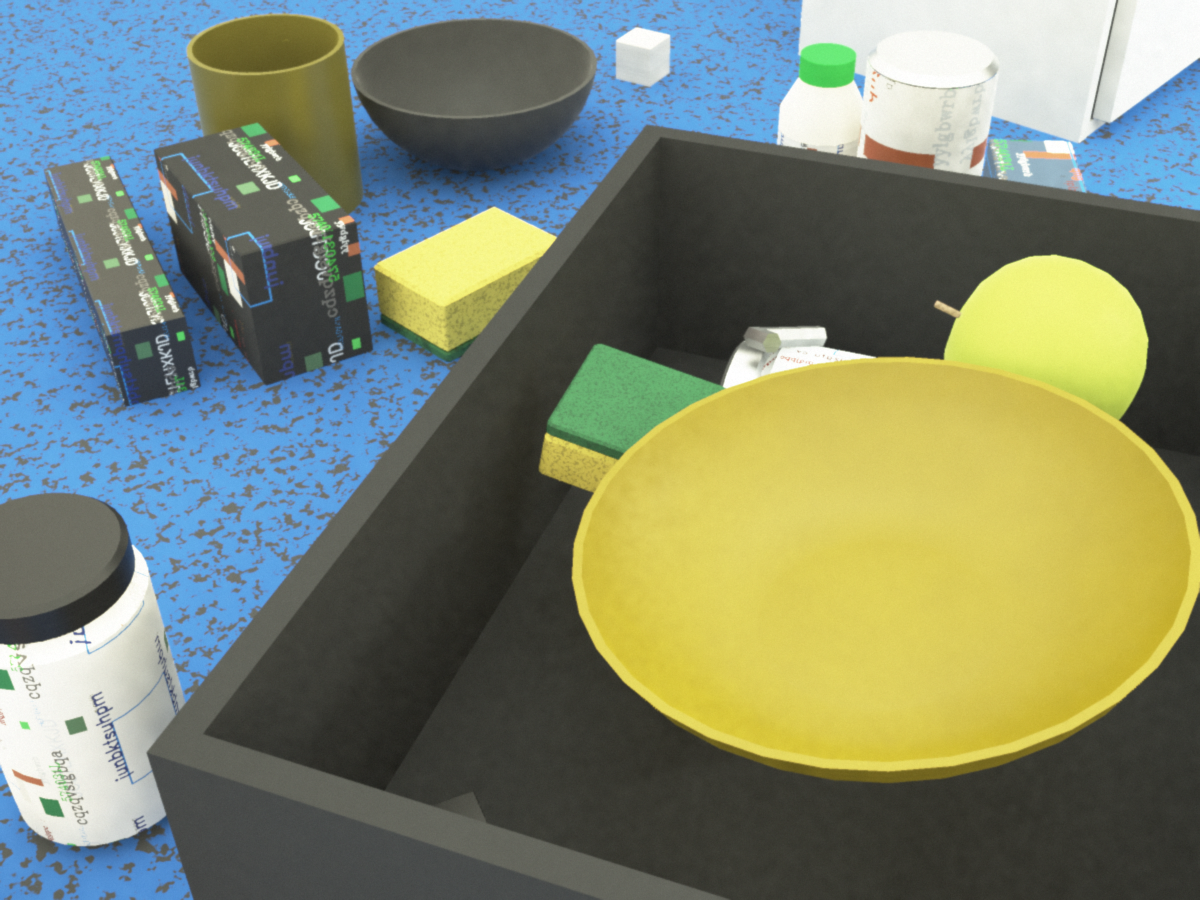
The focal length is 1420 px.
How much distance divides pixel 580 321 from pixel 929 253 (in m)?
0.17

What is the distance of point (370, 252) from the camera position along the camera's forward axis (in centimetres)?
81.4

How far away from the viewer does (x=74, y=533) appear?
0.45 m

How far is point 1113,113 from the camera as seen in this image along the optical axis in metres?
0.91

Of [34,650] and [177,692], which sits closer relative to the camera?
[34,650]

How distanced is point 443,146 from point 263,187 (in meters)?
0.16

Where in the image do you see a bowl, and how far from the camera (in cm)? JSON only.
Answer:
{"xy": [475, 86], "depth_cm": 95.0}

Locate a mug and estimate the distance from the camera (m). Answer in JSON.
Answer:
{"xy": [283, 97], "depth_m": 0.782}

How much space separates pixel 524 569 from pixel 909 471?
0.18m

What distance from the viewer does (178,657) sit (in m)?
0.57

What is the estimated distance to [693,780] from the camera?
0.51 meters

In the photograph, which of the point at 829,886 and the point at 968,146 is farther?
the point at 968,146

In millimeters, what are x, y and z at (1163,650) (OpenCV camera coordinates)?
(152, 54, 383)

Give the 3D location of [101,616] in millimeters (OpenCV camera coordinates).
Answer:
(-156, 52, 445)

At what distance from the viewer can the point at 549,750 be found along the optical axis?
1.720 ft

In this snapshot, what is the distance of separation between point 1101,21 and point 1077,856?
1.863ft

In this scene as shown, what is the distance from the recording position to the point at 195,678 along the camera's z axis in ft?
1.83

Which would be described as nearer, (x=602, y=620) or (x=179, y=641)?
(x=602, y=620)

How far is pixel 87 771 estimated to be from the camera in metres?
0.47
